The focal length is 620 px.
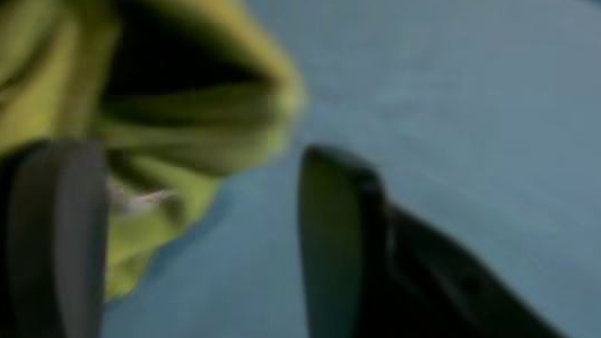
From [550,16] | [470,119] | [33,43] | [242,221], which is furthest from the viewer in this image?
[550,16]

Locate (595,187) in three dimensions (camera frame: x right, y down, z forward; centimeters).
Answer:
(13.9, 1.0, 32.6)

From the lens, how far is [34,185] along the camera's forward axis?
7.8 centimetres

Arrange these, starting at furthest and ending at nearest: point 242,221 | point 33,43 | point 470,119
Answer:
point 470,119, point 242,221, point 33,43

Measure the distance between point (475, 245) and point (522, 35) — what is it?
140 millimetres

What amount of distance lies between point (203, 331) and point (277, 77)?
0.096 meters

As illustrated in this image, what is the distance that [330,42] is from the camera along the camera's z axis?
309 mm

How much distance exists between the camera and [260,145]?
232 mm

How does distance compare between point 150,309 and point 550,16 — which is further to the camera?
point 550,16

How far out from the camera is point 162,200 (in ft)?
0.706

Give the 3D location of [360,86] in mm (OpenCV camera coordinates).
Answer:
(26, -38, 303)

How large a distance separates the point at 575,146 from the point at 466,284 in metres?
0.282

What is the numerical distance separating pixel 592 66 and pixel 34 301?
0.359 m

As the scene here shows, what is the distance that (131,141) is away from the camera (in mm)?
212

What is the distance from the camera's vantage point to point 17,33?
19.4cm

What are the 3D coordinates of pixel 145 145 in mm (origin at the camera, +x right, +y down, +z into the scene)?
(-55, -8, 214)

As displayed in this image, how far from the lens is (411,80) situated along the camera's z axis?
12.48 inches

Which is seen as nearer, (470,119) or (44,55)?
(44,55)

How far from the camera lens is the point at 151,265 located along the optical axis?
225mm

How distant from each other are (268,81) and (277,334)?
93mm

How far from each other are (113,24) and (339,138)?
11.4cm

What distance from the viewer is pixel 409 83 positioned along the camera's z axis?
0.316 m
